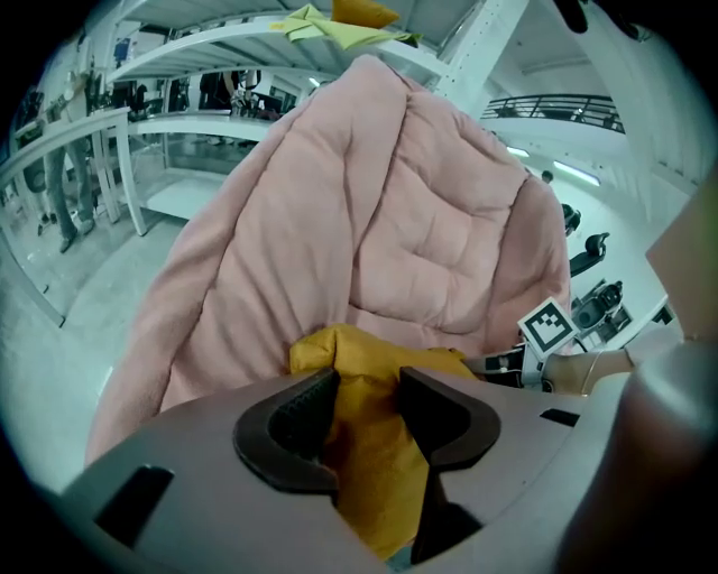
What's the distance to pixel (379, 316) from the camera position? Somewhere near 32.6 cm.
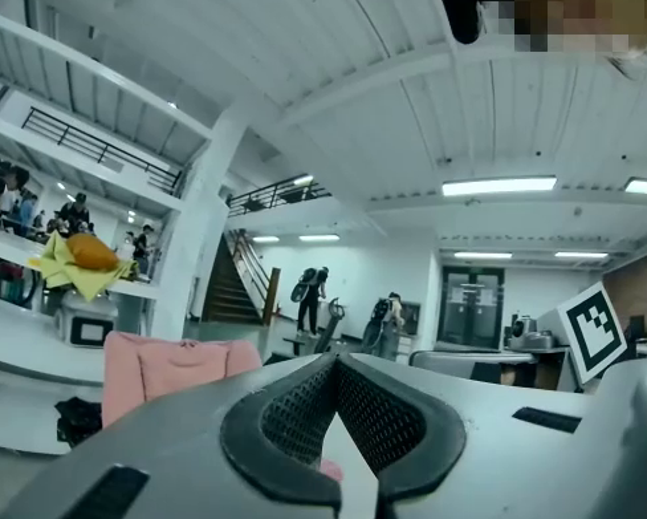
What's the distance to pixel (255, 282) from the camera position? Somewhere near 424.8 cm.
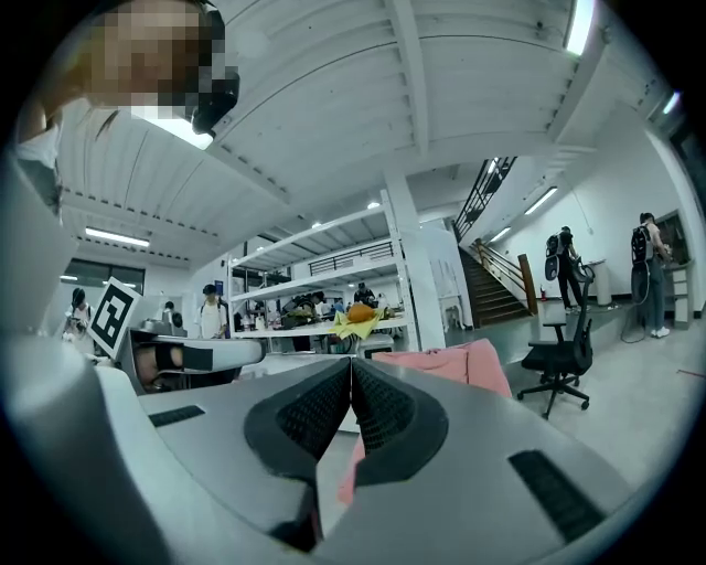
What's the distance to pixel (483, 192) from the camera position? Somewhere near 337.2 cm.
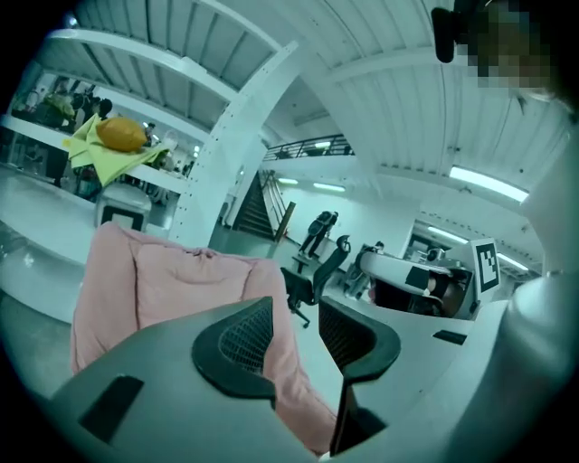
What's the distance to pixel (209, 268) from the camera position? Somewhere near 38.4 cm.
